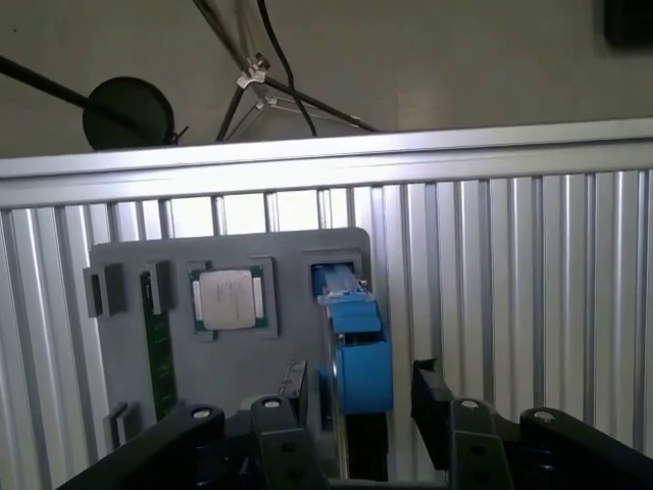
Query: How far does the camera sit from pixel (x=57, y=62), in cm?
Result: Close to 106.8 cm.
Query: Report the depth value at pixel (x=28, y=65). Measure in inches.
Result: 42.1 in.
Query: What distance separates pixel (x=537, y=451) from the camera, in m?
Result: 0.105 m, roughly.
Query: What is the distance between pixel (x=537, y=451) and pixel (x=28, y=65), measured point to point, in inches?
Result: Just about 55.1 in.
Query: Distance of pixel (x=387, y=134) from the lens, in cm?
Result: Roughly 30.3 cm from the viewpoint.
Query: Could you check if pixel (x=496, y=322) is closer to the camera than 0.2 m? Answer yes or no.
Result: No.
